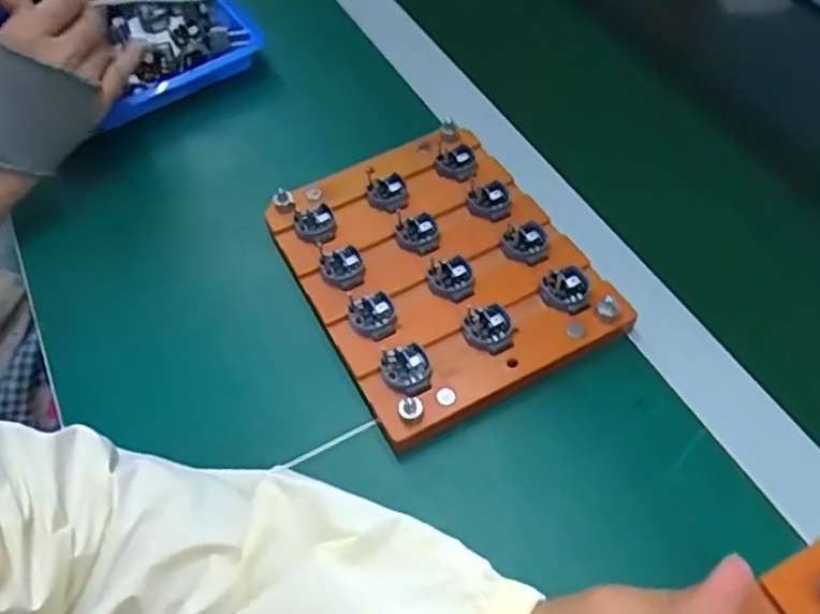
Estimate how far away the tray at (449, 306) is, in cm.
43.2
